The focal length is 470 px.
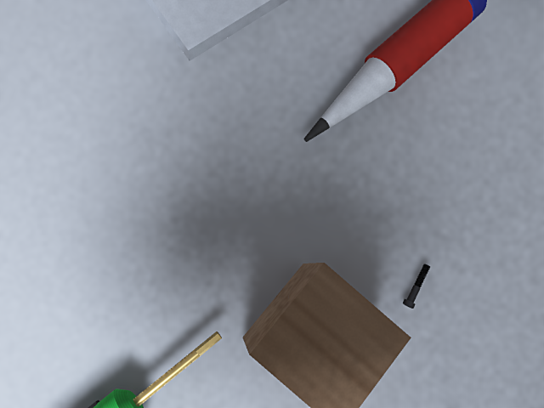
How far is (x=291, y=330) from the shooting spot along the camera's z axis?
147mm

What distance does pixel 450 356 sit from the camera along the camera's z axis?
190 mm

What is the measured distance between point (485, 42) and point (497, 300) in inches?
4.44

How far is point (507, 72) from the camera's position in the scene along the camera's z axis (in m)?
0.210

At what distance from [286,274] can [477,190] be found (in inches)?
3.51

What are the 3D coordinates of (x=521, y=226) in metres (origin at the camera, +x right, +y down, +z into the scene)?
(0.106, 0.010, 0.201)

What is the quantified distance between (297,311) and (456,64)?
0.134 m

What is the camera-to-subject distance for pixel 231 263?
7.26 inches

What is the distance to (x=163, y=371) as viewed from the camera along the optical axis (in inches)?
6.93

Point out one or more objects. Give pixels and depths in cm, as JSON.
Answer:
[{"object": "cube", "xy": [325, 339], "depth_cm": 14.8}, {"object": "marker", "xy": [400, 57], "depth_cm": 18.5}, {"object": "bolt", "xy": [416, 287], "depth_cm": 18.8}]

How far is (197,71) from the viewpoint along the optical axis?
0.193m

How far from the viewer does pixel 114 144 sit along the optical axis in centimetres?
18.5

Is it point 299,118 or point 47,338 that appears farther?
point 299,118

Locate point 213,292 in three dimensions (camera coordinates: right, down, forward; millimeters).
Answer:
(-22, 34, 182)

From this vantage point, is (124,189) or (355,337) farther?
(124,189)

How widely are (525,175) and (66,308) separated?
0.195 metres

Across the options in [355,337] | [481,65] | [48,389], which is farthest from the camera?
[481,65]

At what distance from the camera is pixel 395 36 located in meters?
0.190
